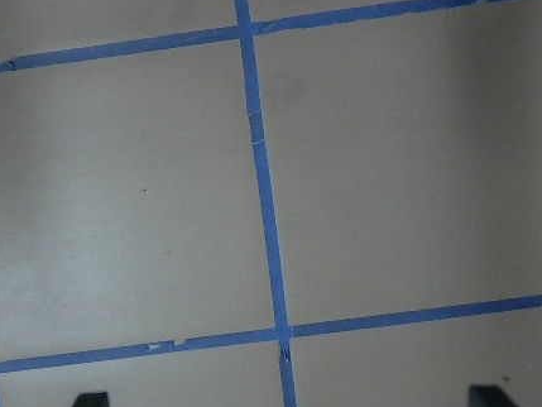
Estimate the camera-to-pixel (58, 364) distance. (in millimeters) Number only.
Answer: 480
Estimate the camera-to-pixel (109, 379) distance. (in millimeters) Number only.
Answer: 486
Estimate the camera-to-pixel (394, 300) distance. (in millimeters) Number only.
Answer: 485
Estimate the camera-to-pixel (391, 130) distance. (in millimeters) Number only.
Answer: 457
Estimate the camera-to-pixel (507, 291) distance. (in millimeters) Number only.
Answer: 488
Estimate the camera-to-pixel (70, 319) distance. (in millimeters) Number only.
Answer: 475
